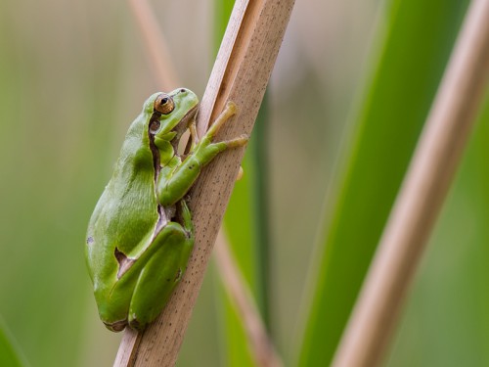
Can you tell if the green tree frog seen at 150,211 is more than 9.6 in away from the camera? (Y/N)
N
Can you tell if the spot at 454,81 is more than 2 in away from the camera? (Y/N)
Y
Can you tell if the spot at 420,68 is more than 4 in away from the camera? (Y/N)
Y
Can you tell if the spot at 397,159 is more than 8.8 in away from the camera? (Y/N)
N
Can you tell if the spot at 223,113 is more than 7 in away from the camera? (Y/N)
N
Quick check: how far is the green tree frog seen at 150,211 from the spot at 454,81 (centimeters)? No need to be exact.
It comes to 5 cm.
